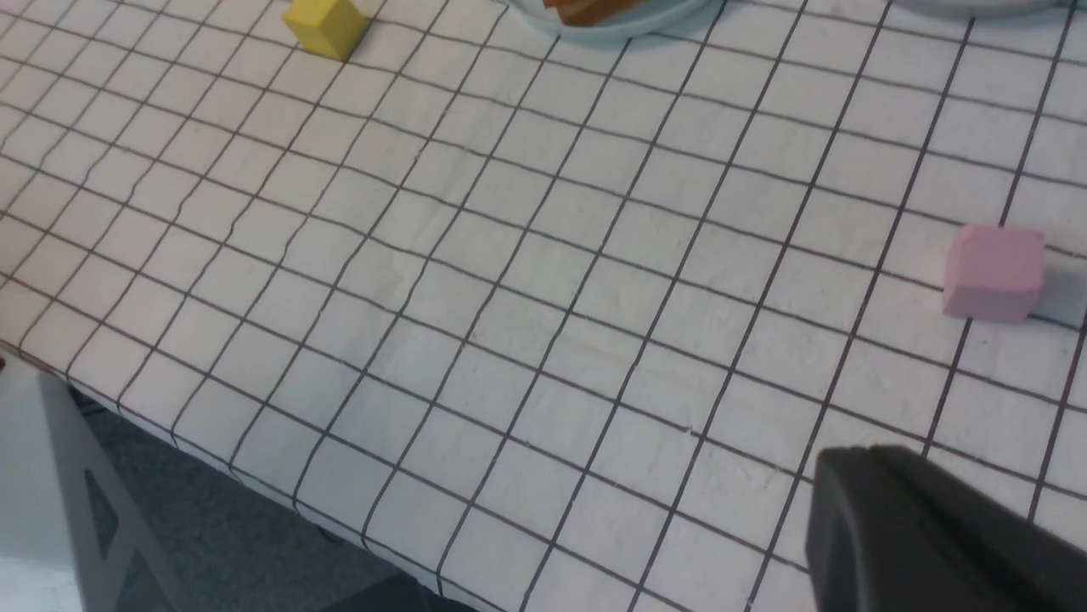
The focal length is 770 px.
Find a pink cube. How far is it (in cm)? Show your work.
Location: (998, 253)
Opposite edges: (990, 320), (999, 227)
Size in the image = √((999 − 990)² + (320 − 227)²) = 93 px
Actual size ≈ 4.5 cm
Depth = focal length × actual size / size in the image = 770 × 4.5 / 93 = 37.3 cm
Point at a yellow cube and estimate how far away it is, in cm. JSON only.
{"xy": [318, 31], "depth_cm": 53.0}
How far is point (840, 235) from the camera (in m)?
0.415
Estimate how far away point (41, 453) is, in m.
0.471
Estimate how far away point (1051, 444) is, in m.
0.351
